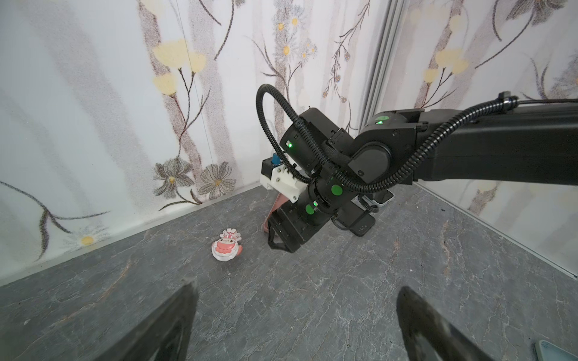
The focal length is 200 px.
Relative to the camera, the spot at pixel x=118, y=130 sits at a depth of 385mm.
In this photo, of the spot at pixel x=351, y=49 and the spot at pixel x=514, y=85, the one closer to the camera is the spot at pixel x=514, y=85.
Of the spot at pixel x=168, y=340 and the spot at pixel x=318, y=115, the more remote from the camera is the spot at pixel x=318, y=115.
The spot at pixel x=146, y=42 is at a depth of 353mm.
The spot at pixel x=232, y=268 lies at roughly 397mm from the camera.
